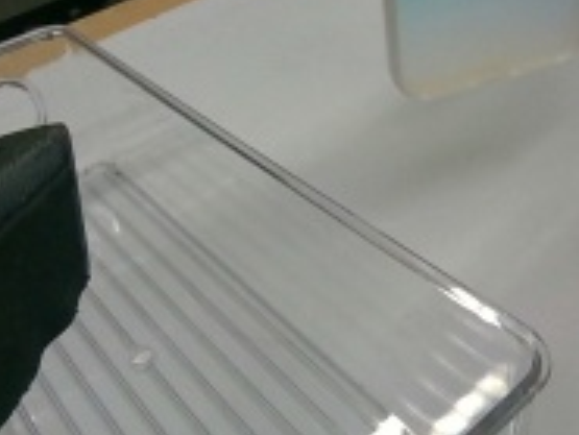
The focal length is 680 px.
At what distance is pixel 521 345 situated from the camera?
5.60 inches

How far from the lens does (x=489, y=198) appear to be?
11.23 inches

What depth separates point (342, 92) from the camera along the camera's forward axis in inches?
14.48

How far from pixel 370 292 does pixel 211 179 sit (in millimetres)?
106

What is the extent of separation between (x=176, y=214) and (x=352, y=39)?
0.176 meters

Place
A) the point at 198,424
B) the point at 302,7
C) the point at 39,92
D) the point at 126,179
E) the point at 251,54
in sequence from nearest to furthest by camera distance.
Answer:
1. the point at 198,424
2. the point at 39,92
3. the point at 126,179
4. the point at 251,54
5. the point at 302,7

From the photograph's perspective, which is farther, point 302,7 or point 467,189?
point 302,7

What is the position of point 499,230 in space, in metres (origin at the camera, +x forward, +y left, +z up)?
(0.269, -0.085, -0.005)

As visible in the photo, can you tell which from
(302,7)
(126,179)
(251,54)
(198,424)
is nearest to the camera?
(198,424)

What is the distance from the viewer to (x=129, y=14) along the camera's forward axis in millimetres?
543

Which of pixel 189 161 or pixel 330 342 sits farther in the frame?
pixel 189 161

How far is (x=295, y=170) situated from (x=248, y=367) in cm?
11.1

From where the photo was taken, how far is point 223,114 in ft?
1.204

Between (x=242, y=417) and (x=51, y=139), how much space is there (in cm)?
15.1

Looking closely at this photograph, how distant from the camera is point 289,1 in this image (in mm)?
471

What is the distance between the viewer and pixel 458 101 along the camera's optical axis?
0.345 metres

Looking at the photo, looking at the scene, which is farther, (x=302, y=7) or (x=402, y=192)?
(x=302, y=7)

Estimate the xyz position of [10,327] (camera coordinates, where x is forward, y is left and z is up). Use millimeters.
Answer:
(80, 31, -12)

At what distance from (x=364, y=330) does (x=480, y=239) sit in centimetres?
6.4

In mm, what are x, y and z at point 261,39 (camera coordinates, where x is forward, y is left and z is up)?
(433, 17, 115)

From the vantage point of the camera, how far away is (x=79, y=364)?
0.819 feet

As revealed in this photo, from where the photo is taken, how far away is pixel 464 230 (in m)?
0.272

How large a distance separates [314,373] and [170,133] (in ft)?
0.585
